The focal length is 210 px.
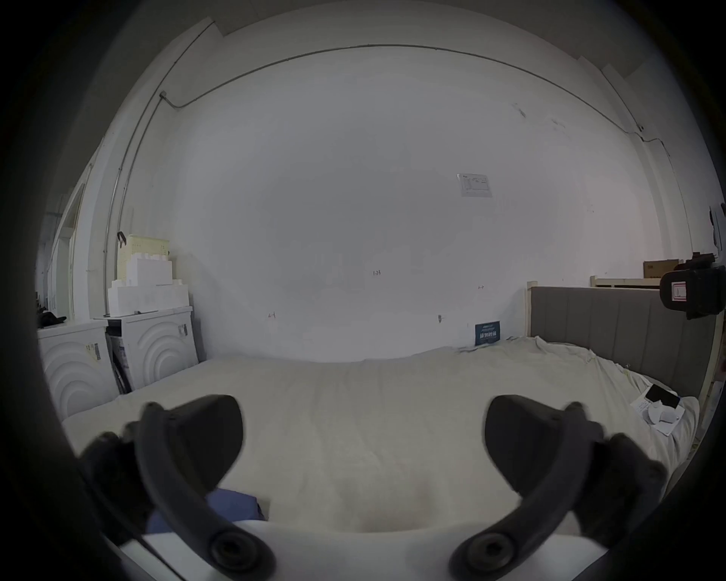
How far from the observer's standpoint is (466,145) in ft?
3.657

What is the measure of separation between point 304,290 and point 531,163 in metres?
1.867

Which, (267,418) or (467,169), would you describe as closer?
(267,418)

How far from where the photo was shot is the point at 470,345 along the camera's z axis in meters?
1.158

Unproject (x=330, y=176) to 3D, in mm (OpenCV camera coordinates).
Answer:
(-201, -699, 1171)

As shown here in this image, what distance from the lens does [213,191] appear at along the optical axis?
1217 millimetres

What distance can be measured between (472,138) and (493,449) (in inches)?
66.32

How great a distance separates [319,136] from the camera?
1.161 meters

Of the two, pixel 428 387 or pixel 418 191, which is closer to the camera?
pixel 428 387

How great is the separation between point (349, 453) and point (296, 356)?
0.880 metres

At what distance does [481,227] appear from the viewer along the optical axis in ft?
3.727

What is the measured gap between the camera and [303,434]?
479 mm

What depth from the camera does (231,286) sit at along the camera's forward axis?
4.027ft

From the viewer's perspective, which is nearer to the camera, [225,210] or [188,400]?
[188,400]

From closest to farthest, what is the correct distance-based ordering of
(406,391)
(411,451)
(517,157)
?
(411,451) < (406,391) < (517,157)

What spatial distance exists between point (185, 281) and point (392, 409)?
1.637 metres

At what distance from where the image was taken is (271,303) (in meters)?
1.213

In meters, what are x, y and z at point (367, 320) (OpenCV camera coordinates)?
(0.022, 0.165, 1.183)

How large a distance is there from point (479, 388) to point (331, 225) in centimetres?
107.9

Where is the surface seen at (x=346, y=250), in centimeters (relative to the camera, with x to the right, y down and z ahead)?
(-9.4, -22.6, 118.2)

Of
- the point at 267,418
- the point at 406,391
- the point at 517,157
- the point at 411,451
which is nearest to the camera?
the point at 411,451

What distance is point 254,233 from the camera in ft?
3.965

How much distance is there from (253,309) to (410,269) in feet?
3.208
